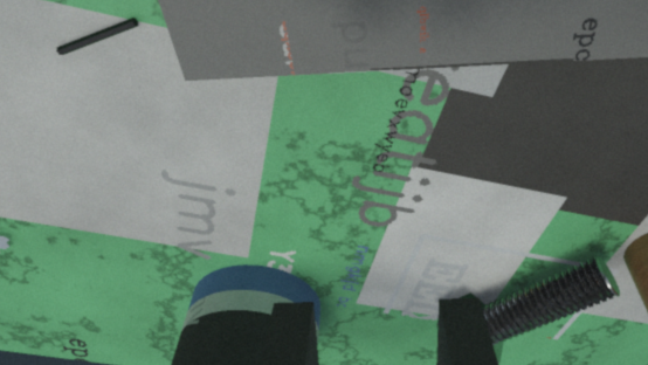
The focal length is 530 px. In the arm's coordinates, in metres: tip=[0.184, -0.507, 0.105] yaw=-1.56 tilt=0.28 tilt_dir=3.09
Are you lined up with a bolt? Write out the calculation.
Bolt: pixel (547, 301)
Going straight down, the gripper lands at: (375, 20)
Error right in the picture ≈ 0.077 m
Error up in the picture ≈ -0.134 m
Picture right, in the arm's axes = (cos(yaw), sin(yaw)) = (cos(-1.56), sin(-1.56)) = (0.011, -1.000)
Picture up, in the arm's axes = (-sin(yaw), cos(yaw)) = (1.000, 0.011)
Move = error right × picture right + error up × picture up = 0.077 × (0.011, -1.000) + (-0.134) × (1.000, 0.011) = (-0.133, -0.078) m
Target = tip + move = (0.184, -0.507) + (-0.133, -0.078) = (0.051, -0.585) m
Length of the move = √((-0.133)² + (-0.078)²) = 0.154 m
Lined up (within 0.02 m)? 0.154 ≥ 0.02, so no
